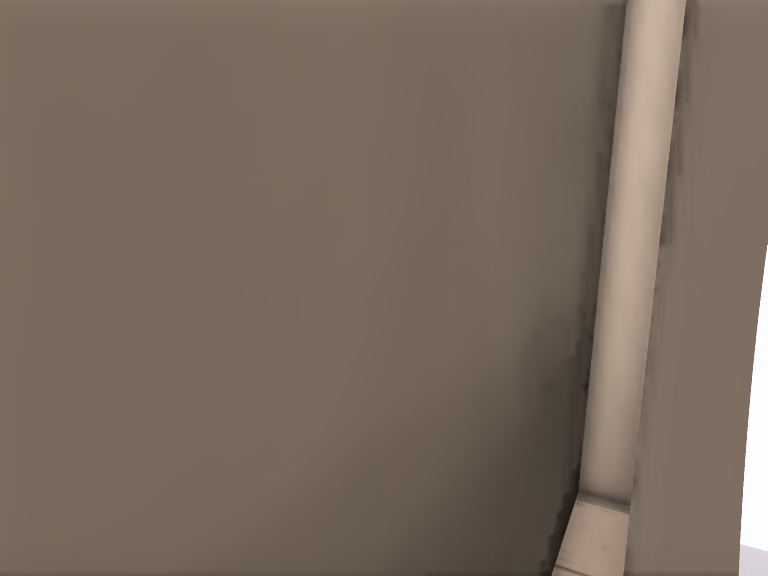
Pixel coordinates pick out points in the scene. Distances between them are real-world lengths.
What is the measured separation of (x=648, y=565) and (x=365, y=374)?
10.6cm

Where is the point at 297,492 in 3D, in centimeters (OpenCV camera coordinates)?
(-2.3, 5.3, 13.7)

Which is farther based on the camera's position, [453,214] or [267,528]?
[453,214]

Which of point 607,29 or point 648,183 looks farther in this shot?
point 648,183

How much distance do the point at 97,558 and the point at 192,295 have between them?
0.046m

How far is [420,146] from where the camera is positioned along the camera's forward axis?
184 mm

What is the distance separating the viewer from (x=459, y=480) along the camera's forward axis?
26.6cm

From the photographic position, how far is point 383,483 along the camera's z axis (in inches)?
7.26

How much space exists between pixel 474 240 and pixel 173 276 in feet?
0.576

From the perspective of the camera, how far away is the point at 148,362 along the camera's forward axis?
9.2 cm

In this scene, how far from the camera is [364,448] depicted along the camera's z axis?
16.9cm

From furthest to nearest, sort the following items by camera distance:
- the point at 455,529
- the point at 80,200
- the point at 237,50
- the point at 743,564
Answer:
1. the point at 743,564
2. the point at 455,529
3. the point at 237,50
4. the point at 80,200

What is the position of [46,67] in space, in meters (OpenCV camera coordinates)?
(-0.047, -0.030, 0.072)

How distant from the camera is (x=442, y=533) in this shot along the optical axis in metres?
0.249

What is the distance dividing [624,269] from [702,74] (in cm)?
83.4

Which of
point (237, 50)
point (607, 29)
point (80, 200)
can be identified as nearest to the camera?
point (80, 200)

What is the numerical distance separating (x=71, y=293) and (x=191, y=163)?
0.032 metres

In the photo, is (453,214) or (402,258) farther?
(453,214)

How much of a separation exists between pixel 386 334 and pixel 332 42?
8.9cm

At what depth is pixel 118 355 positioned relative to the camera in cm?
8.7

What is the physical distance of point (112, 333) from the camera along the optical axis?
0.085m

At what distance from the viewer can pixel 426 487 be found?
8.81 inches

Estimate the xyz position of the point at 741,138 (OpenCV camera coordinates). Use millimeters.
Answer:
(17, -7, 24)
